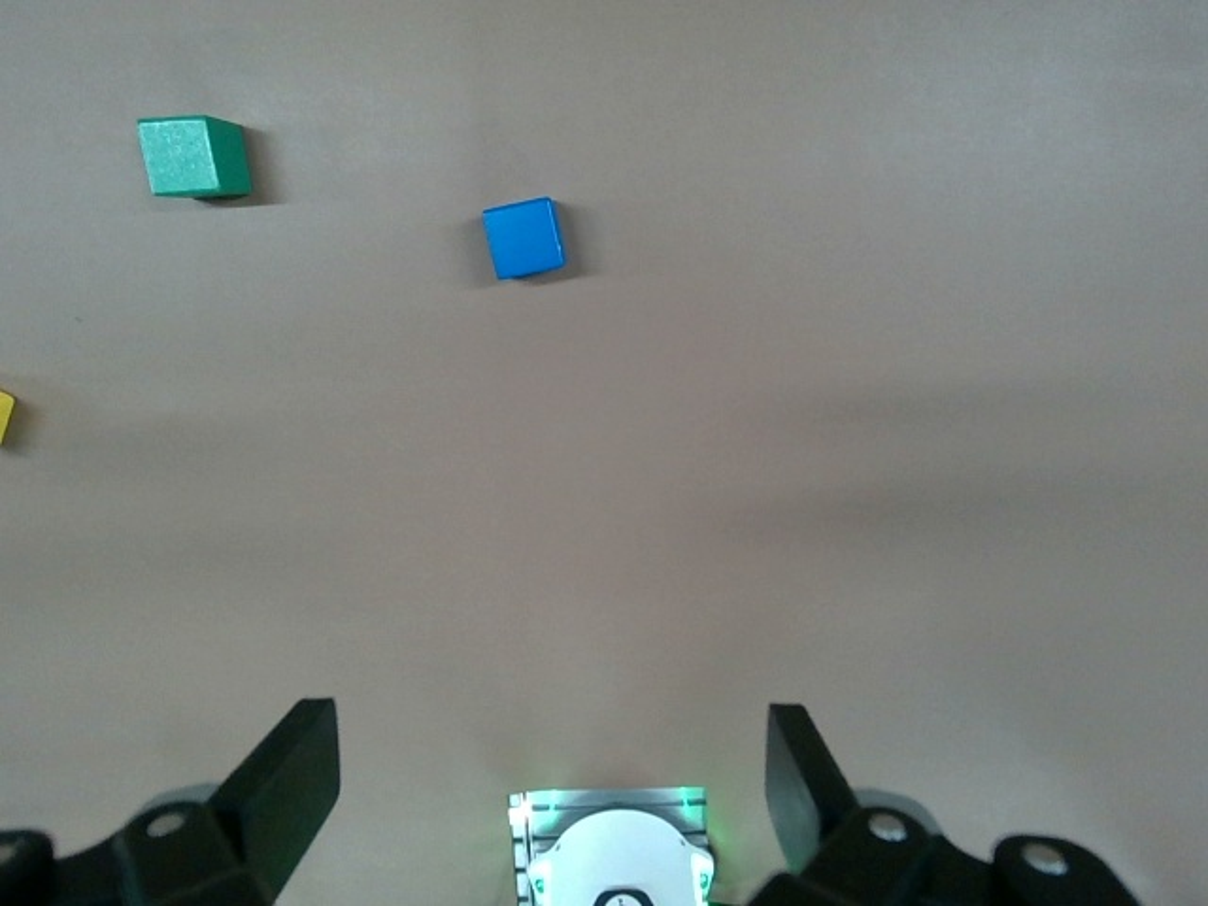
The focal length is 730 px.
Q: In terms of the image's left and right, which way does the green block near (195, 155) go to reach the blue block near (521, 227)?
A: right
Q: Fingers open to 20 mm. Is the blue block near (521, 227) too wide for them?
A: yes
